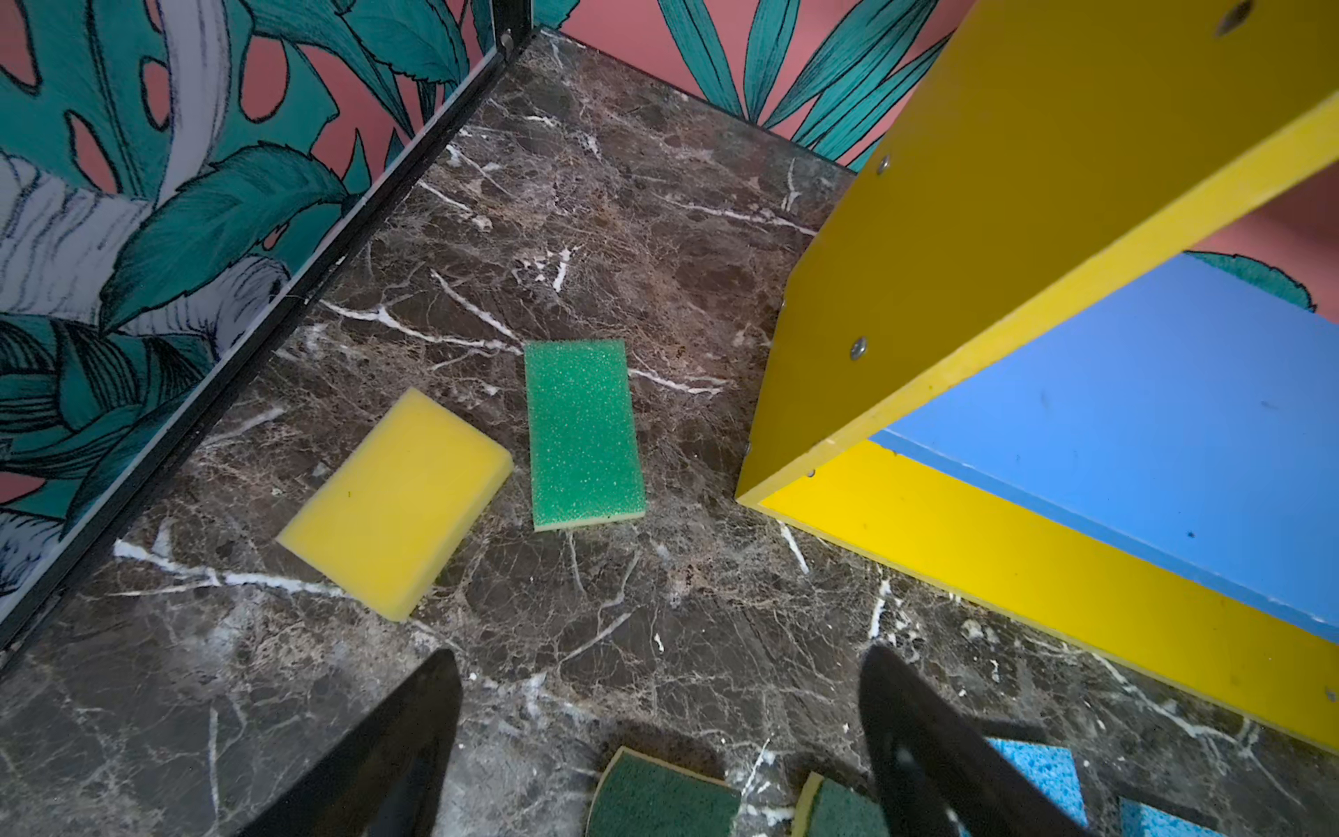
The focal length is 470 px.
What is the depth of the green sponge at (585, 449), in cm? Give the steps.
True span ≈ 11.5 cm
Endpoints: (579, 341), (590, 523)
Apparent span = √((590 − 579)² + (523 − 341)²) = 182 px
Depth = focal length × true span ÷ apparent span = 470 × 11.5 ÷ 182 = 29.7 cm
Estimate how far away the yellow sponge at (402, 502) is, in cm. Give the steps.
True span ≈ 7.3 cm
Endpoints: (345, 461), (458, 544)
Apparent span = √((458 − 345)² + (544 − 461)²) = 140 px
Depth = focal length × true span ÷ apparent span = 470 × 7.3 ÷ 140 = 24.5 cm
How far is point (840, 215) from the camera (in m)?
0.325
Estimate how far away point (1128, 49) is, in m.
0.125
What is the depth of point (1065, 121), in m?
0.139
